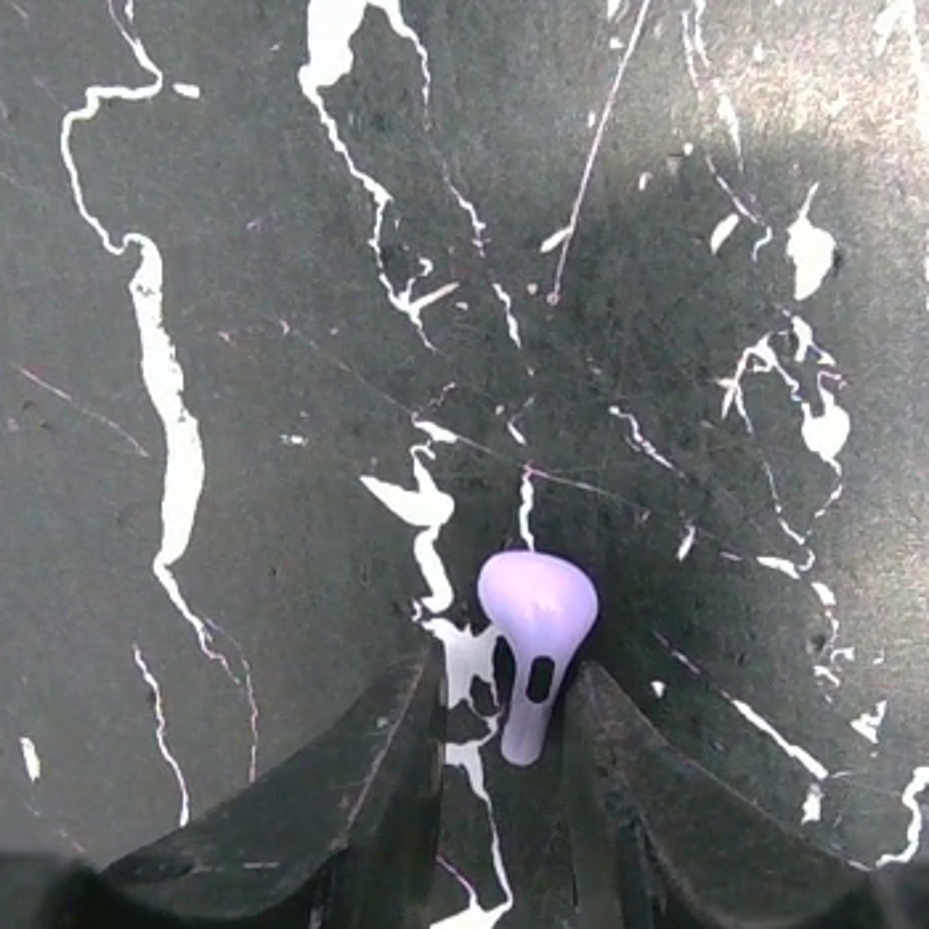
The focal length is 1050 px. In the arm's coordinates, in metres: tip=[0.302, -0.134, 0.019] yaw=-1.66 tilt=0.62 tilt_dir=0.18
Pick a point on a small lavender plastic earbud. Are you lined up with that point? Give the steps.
Small lavender plastic earbud: pixel (537, 598)
Going straight down, the gripper lands at: (506, 662)
Offset right in the picture ≈ 0.006 m
Offset up in the picture ≈ 0.014 m
Picture right, in the arm's axes = (cos(yaw), sin(yaw)) = (cos(-1.66), sin(-1.66)) = (-0.089, -0.996)
Picture up, in the arm's axes = (-sin(yaw), cos(yaw)) = (0.996, -0.089)
Move = offset right × picture right + offset up × picture up = 0.006 × (-0.089, -0.996) + 0.014 × (0.996, -0.089) = (0.013, -0.007) m
Target = tip + move = (0.302, -0.134) + (0.013, -0.007) = (0.315, -0.141) m
Distance to move = √(0.013² + (-0.007)²) = 0.015 m
Lined up (within 0.02 m)? 0.015 < 0.02, so yes
